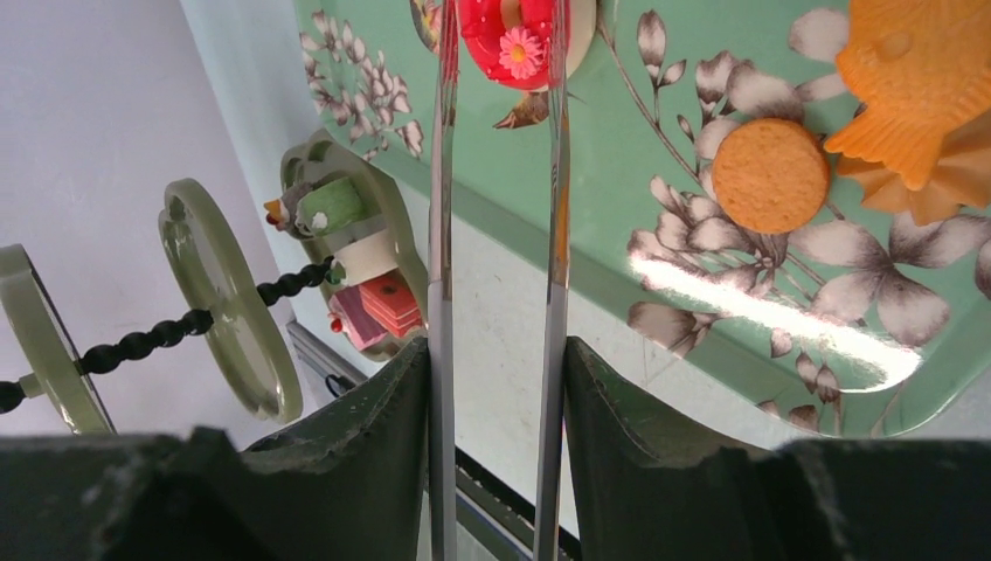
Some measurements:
If the orange pastry at <922, 82> were put where the red pastry at <511, 40> is and the red pastry at <511, 40> where the orange pastry at <922, 82> is, would the red pastry at <511, 40> be moving toward the camera?
[A] yes
[B] no
=> [A]
If the red pastry at <511, 40> were pushed toward the left edge of the photo, would it get horizontally farther from the round biscuit at <770, 177>?
[A] yes
[B] no
=> [A]
If the photo were cut vertically halfway between the round biscuit at <770, 177> and the orange pastry at <922, 82>, would the round biscuit at <770, 177> be on the right or left piece?
[A] left
[B] right
=> [A]
Suppose one were moved onto the camera's line of sight to the other, both keeping their distances. Which of the red pastry at <511, 40> or the orange pastry at <922, 82> would be blocked?
[A] the orange pastry
[B] the red pastry
=> [B]
Counting items across the picture from one side, which side, right or left, should you count from for the orange pastry at <922, 82> to be counted before the red pastry at <511, 40>?
[A] right
[B] left
=> [A]
